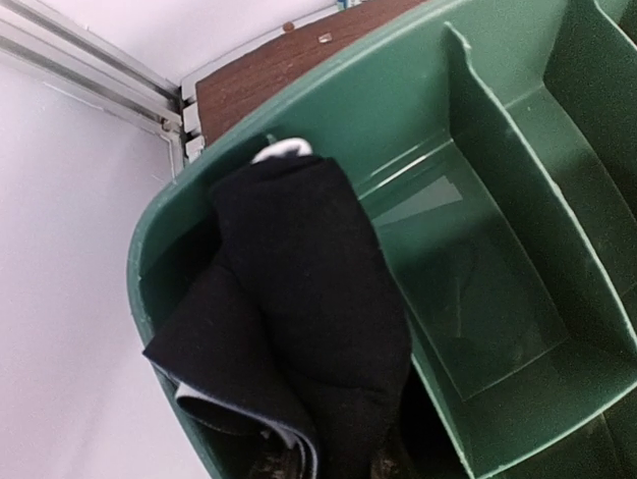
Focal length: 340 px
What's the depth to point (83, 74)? 6.6 inches
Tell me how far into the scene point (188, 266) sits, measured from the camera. 4.3 inches
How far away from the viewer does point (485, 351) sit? 5.3 inches
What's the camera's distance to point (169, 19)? 6.8 inches
